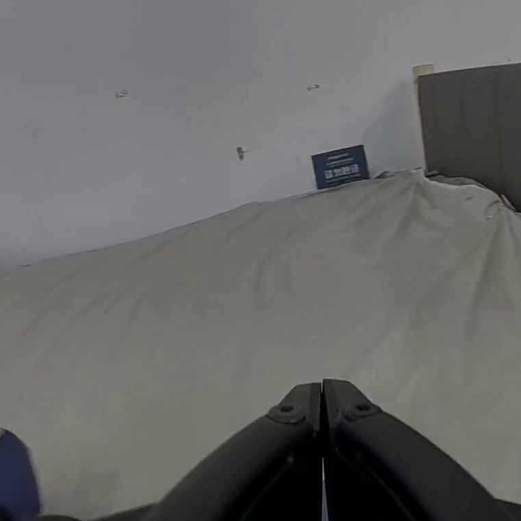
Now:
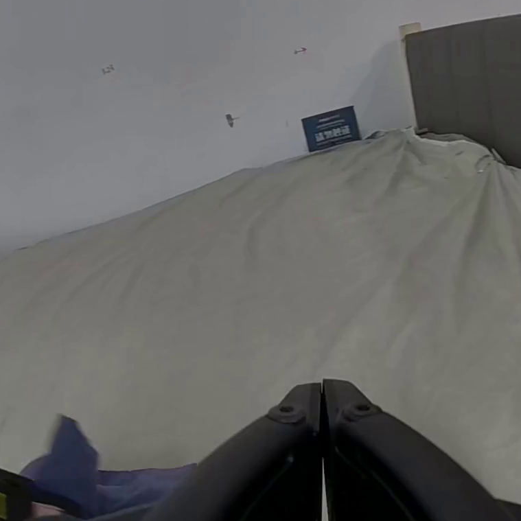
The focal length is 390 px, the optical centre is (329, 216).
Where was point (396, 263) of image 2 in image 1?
[405, 308]
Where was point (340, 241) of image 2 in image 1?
[349, 283]
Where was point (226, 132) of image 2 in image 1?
[236, 165]
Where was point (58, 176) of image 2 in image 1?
[64, 196]
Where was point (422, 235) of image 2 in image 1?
[432, 280]
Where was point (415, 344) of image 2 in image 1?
[424, 392]
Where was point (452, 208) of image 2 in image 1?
[461, 254]
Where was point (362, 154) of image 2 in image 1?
[371, 194]
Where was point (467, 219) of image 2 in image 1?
[477, 266]
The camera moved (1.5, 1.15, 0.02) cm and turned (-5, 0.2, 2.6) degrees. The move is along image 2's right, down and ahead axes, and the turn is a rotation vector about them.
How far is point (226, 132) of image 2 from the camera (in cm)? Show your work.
In image 1: (236, 165)
Lens distortion: small
Corrected for the turn = (236, 165) rotated by (5, -0.2, -2.6) degrees = (230, 134)
Disparity in x = 230 − 226 = 4 px, too small to triangulate
Estimated depth ≈ 119.6 cm
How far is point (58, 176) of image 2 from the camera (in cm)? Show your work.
In image 1: (64, 196)
Lens distortion: too large to triangulate
Estimated depth ≈ 112.0 cm
